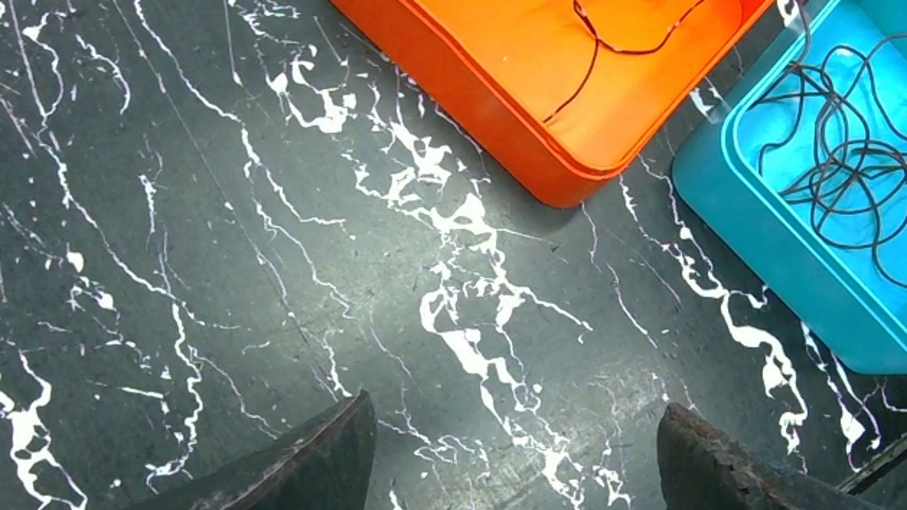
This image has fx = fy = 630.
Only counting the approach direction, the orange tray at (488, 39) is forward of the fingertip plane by 0.25 metres.
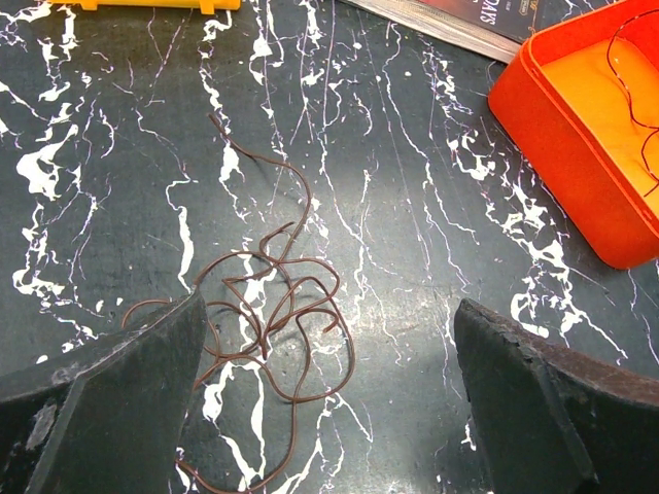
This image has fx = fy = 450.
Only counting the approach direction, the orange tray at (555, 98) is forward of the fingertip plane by 0.20 metres.
